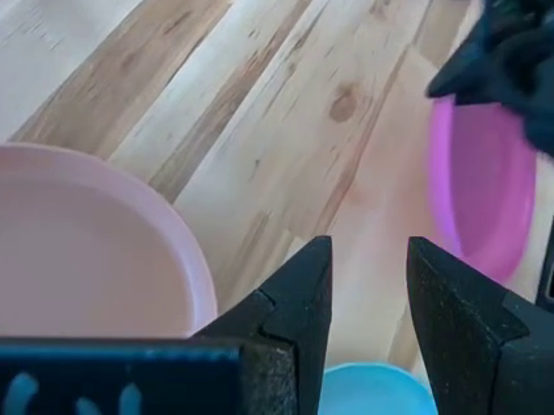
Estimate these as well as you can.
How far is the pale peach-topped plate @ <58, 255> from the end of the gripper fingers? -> About 196 millimeters
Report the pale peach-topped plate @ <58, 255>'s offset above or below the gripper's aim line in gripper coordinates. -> Down: 58 millimeters
